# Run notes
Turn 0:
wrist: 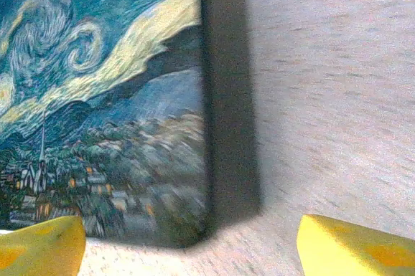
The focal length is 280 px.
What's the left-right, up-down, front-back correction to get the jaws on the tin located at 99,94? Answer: left by 4.7 cm / up by 2.2 cm / forward by 6.9 cm
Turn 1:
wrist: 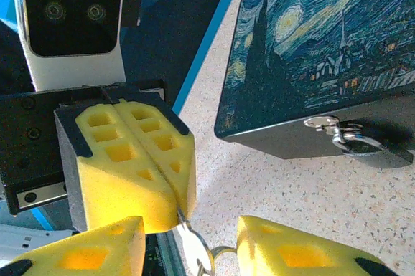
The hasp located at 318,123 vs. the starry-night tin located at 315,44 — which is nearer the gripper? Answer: the hasp
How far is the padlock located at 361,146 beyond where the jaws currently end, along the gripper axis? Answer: approximately 9.3 cm
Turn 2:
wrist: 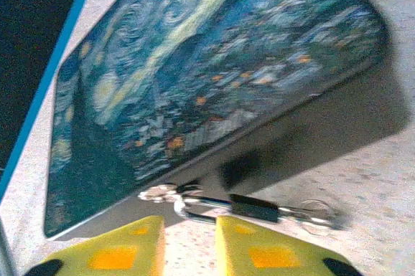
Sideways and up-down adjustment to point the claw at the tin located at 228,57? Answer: right by 1.8 cm / up by 4.2 cm
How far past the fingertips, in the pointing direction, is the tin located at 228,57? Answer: approximately 6.6 cm
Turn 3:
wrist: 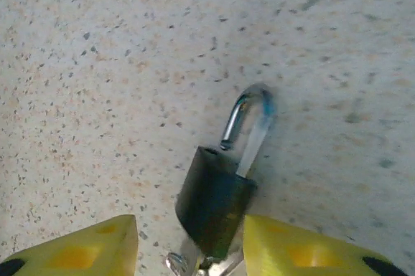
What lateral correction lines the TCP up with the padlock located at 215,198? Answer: right by 0.9 cm
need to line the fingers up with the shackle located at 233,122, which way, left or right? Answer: right
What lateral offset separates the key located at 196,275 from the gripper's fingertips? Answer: right by 0.3 cm
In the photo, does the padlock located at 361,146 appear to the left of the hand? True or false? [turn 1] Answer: false
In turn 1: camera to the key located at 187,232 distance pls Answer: approximately 9.5 cm
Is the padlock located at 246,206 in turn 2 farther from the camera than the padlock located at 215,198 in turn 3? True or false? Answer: true
